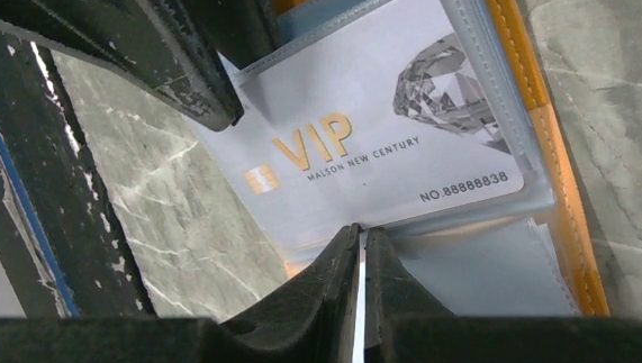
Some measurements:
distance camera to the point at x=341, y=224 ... 14.8 cm
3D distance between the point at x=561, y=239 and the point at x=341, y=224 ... 6.3 cm
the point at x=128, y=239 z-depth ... 23.7 cm
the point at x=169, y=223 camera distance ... 21.5 cm
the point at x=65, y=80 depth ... 22.4 cm
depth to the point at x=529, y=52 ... 11.1 cm
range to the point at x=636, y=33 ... 9.9 cm
